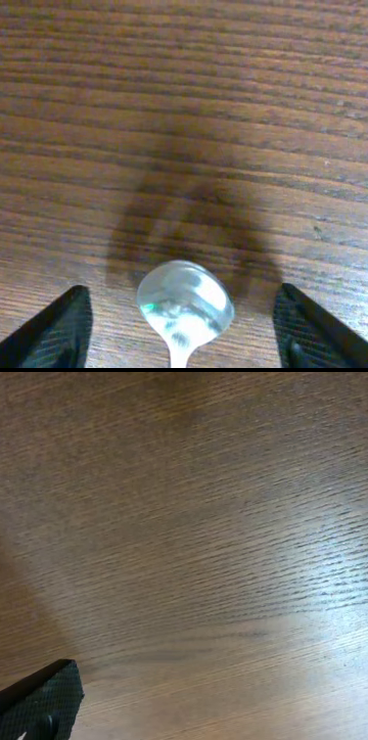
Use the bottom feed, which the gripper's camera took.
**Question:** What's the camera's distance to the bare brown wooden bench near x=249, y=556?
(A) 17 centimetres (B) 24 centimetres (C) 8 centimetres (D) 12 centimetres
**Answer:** A

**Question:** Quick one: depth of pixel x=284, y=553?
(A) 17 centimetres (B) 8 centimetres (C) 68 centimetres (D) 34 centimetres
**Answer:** A

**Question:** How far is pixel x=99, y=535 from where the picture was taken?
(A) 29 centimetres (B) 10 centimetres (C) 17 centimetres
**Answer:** C

